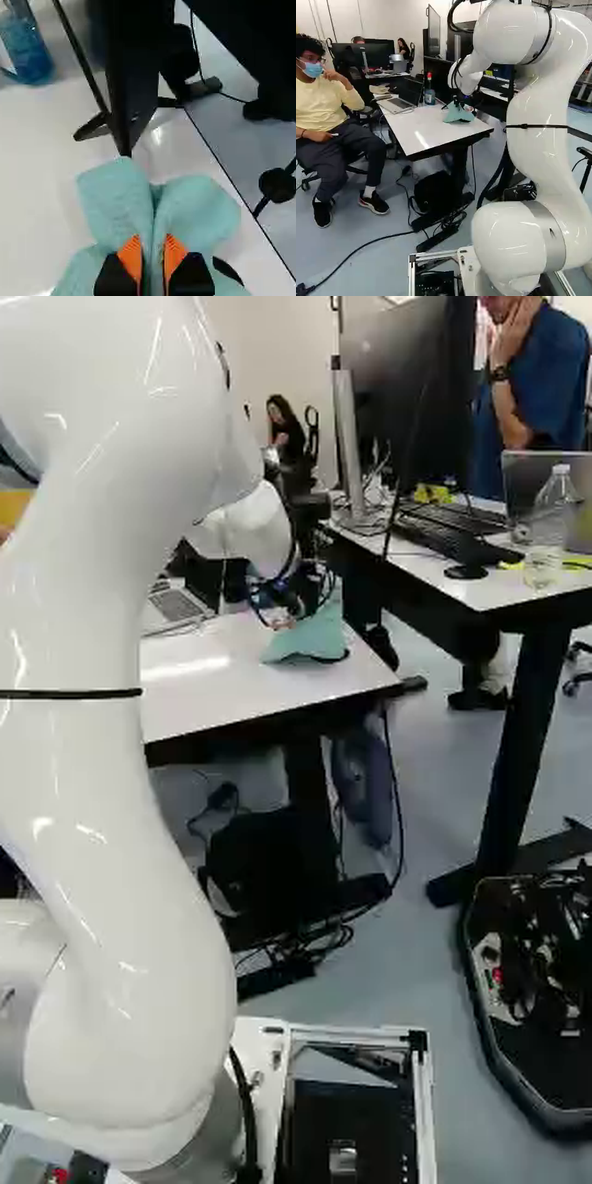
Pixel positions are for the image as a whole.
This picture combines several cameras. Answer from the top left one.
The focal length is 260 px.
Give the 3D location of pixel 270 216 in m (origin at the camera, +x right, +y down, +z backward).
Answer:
(0.536, 0.298, -1.106)

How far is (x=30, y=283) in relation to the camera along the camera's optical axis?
0.247 m

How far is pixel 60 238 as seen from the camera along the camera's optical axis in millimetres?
274

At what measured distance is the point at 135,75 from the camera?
0.733ft

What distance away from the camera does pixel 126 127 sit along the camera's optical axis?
246 millimetres

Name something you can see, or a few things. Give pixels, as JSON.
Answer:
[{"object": "green towel", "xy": [200, 214]}]

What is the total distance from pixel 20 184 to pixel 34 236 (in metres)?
0.070

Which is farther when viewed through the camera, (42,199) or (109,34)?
(42,199)

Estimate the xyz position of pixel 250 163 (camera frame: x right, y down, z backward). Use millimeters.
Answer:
(491, 78, -1259)

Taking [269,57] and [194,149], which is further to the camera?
[269,57]

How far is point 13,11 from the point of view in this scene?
34.0cm

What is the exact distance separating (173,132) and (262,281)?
0.211 m

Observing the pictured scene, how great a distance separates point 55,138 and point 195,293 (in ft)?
0.961

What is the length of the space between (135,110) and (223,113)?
126.5cm

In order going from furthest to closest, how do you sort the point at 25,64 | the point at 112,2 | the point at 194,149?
the point at 25,64
the point at 194,149
the point at 112,2

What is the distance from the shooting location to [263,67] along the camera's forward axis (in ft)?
1.328

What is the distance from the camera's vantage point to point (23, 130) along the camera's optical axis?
14.22 inches

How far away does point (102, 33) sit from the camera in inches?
7.14
